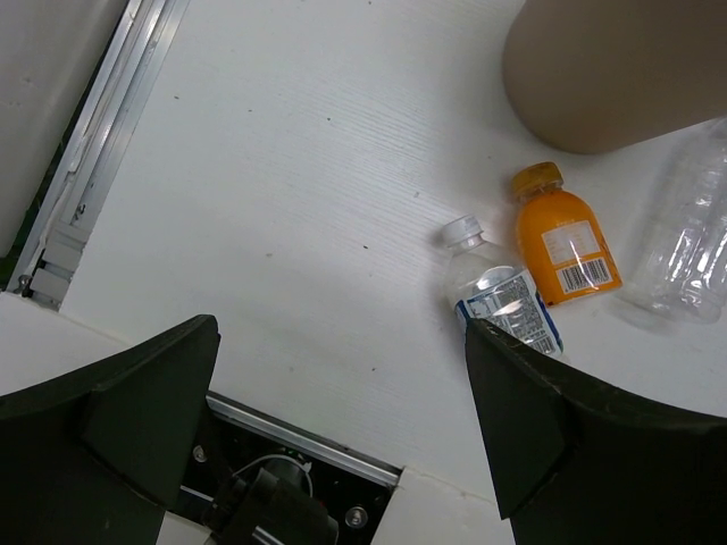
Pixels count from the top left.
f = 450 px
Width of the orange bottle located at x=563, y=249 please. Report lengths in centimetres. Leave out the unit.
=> 6.0
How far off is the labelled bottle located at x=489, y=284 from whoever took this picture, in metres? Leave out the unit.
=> 0.343
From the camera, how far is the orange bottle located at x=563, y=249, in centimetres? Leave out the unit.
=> 34.0
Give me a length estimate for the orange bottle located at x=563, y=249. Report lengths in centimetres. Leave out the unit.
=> 11.3
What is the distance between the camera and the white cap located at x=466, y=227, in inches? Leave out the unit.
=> 14.1
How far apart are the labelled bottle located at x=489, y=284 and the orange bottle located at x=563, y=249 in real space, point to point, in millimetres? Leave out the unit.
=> 63
